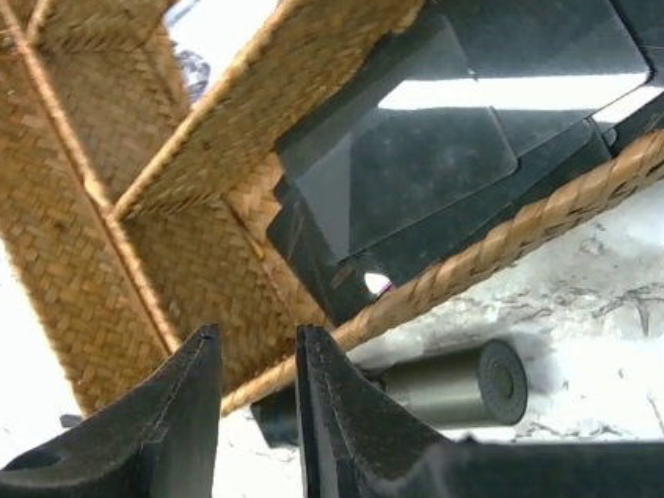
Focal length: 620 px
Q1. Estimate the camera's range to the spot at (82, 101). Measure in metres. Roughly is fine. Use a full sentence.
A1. Looking through the camera, the spot at (82, 101) is about 0.25 m away.

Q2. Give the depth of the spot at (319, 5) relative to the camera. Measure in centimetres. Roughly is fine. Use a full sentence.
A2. The distance between the lens and the spot at (319, 5) is 17 cm.

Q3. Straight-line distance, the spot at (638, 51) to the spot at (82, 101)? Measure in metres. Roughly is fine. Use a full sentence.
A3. A string stretched from the spot at (638, 51) to the spot at (82, 101) would measure 0.20 m.

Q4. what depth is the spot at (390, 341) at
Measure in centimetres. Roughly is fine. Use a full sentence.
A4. The camera is separated from the spot at (390, 341) by 24 cm.

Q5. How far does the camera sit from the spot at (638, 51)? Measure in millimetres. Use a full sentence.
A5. In camera coordinates, the spot at (638, 51) has a depth of 163 mm.

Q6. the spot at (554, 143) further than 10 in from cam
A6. No.

